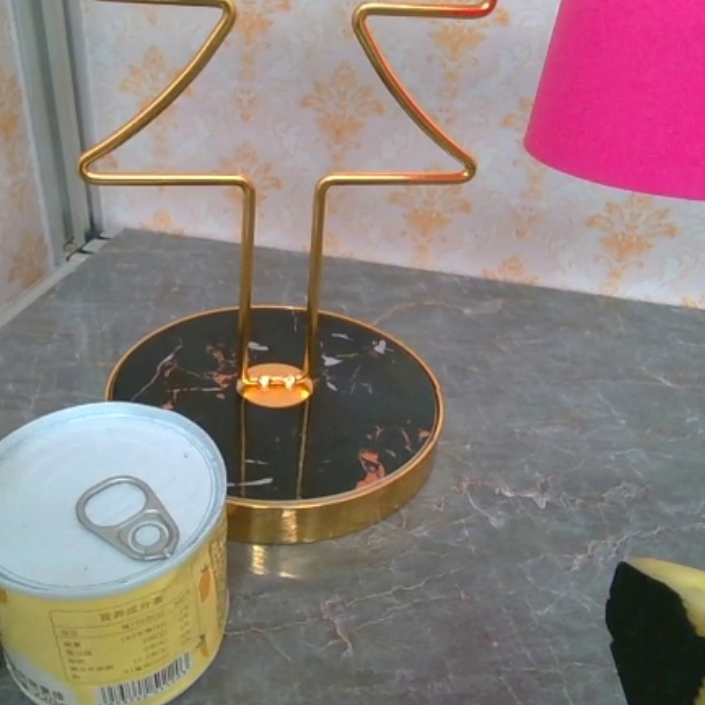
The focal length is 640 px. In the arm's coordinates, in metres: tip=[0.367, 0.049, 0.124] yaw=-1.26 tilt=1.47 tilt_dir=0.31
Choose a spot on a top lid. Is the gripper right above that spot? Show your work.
Top lid: pixel (51, 472)
Where the gripper would land: below the image
Error right in the image ≈ -0.067 m
Error up in the image ≈ 0.080 m
Image right, in the arm's axes = (cos(yaw), sin(yaw)) = (cos(-1.26), sin(-1.26)) = (0.306, -0.952)
Image up, in the arm's axes = (-sin(yaw), cos(yaw)) = (0.952, 0.306)
Move = error right × image right + error up × image up = -0.067 × (0.306, -0.952) + 0.080 × (0.952, 0.306) = (0.056, 0.088) m
Goal = tip + move = (0.367, 0.049) + (0.056, 0.088) = (0.423, 0.137) m
Distance to move = √(0.056² + 0.088²) = 0.104 m
Lined up (within 0.02 m)? 0.104 ≥ 0.02, so no
